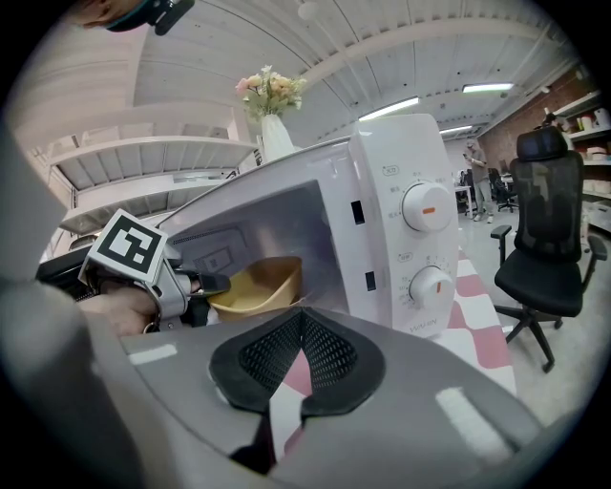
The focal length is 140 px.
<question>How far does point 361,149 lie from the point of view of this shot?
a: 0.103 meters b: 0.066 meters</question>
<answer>a: 0.103 meters</answer>
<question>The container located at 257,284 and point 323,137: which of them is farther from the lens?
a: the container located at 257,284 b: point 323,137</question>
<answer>b: point 323,137</answer>
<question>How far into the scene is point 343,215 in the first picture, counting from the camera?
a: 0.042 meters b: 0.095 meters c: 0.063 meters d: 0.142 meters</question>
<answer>d: 0.142 meters</answer>
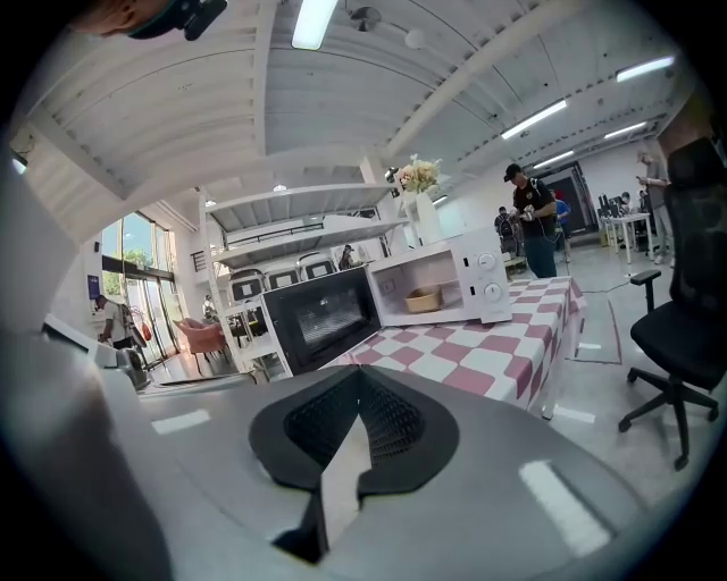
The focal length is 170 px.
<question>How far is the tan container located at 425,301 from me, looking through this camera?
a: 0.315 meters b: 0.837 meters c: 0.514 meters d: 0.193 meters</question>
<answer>c: 0.514 meters</answer>
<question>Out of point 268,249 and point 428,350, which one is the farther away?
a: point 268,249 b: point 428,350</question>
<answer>a: point 268,249</answer>
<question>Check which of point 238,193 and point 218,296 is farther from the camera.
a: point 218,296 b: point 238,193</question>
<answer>b: point 238,193</answer>
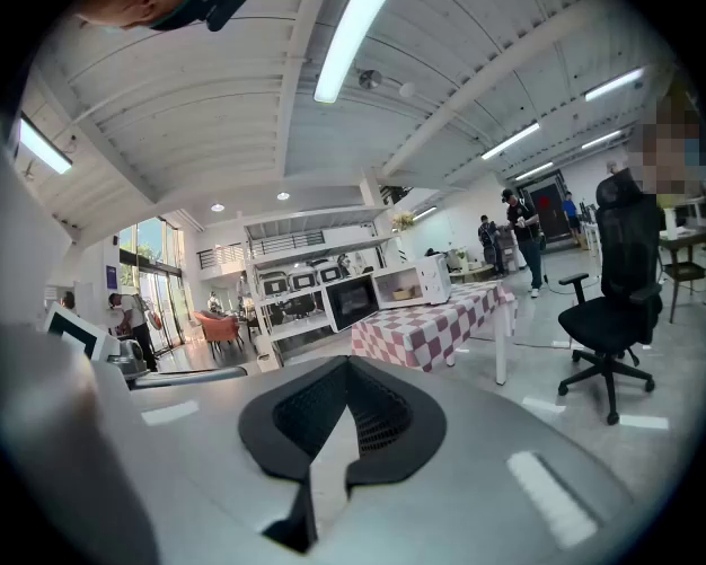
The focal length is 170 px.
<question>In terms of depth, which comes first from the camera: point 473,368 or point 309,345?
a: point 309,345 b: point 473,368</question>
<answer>b: point 473,368</answer>
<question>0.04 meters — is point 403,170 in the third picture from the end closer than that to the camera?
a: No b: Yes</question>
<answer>a: No</answer>
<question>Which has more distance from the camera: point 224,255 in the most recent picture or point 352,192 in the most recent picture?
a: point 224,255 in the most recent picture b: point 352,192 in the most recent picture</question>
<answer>a: point 224,255 in the most recent picture</answer>
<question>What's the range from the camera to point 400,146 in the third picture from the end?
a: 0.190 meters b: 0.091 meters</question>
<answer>b: 0.091 meters</answer>
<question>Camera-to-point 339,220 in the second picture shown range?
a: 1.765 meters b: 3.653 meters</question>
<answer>b: 3.653 meters</answer>
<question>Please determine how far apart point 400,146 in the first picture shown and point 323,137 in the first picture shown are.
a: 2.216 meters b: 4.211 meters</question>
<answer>b: 4.211 meters</answer>
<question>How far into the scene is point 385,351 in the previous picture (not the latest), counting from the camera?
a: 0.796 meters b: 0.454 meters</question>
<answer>b: 0.454 meters</answer>
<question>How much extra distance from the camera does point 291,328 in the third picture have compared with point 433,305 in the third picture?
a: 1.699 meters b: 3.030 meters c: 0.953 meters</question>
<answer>c: 0.953 meters</answer>
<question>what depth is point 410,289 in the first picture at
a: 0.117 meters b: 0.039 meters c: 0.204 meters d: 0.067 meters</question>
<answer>a: 0.117 meters</answer>
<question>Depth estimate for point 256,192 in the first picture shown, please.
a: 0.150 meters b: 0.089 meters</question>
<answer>a: 0.150 meters</answer>
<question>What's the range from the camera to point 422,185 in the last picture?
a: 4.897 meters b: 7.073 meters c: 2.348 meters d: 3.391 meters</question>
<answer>d: 3.391 meters</answer>
